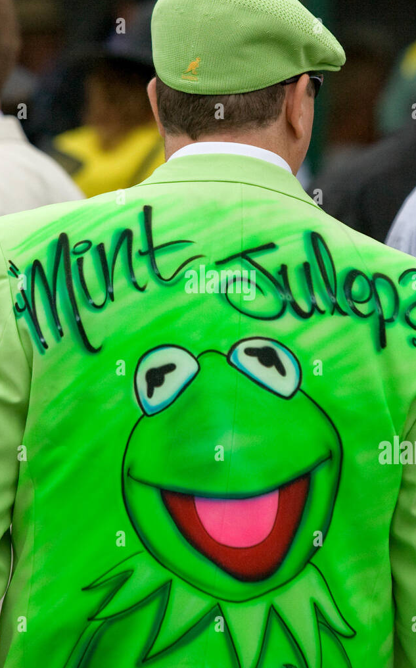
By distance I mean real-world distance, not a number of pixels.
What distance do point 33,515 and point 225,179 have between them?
1.89 ft

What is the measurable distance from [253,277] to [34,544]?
51 cm

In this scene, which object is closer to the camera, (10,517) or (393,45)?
(10,517)

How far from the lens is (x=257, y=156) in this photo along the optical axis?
186 centimetres

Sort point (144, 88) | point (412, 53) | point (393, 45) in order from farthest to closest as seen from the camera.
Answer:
point (393, 45) > point (412, 53) > point (144, 88)

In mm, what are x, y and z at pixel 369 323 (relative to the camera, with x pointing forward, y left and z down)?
(1814, -240, -16)

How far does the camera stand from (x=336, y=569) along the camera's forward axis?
71.6 inches

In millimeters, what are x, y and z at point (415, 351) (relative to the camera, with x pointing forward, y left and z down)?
(1814, -309, 26)

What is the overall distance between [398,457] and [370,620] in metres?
0.25

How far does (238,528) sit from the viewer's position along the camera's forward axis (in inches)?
70.5

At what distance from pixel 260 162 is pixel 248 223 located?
0.34ft

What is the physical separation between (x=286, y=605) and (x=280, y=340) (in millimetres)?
391

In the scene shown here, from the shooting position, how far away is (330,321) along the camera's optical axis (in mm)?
1814

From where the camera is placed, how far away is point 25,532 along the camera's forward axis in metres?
1.83

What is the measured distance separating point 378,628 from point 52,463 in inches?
22.0

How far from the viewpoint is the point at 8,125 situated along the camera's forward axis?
3167 millimetres

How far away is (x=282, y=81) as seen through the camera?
1.86m

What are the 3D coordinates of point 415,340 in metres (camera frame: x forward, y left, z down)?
(1.82, -0.31, 0.01)

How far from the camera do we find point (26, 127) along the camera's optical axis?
6.36 m

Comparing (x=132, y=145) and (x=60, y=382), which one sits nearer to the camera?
(x=60, y=382)

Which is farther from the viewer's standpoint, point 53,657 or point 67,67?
point 67,67

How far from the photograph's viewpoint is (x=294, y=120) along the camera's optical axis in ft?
6.21

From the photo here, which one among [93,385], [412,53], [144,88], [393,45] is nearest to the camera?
[93,385]
